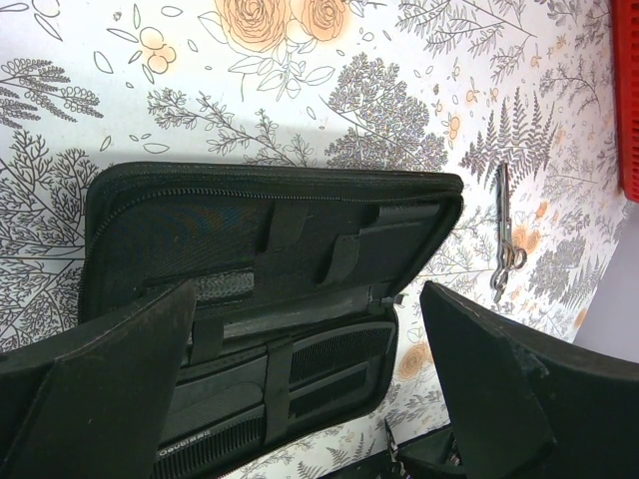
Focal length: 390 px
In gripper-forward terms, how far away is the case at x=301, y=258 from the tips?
52mm
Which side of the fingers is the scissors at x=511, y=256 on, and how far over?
217mm right
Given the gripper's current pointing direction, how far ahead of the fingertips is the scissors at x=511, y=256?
177mm
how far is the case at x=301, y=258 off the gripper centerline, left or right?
5mm left
